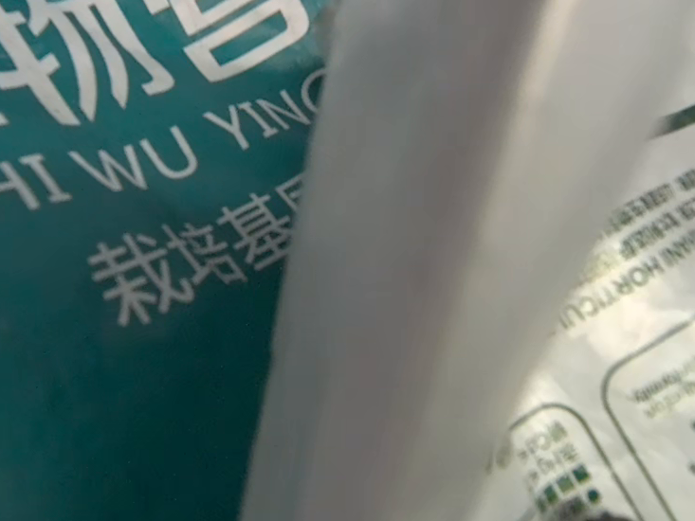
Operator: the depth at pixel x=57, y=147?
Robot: 3.7 inches
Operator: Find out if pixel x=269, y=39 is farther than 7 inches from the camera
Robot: nope
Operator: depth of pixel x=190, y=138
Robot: 4.1 inches
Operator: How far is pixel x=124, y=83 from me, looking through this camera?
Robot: 4.1 inches
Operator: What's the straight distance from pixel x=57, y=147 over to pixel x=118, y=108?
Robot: 0.5 inches
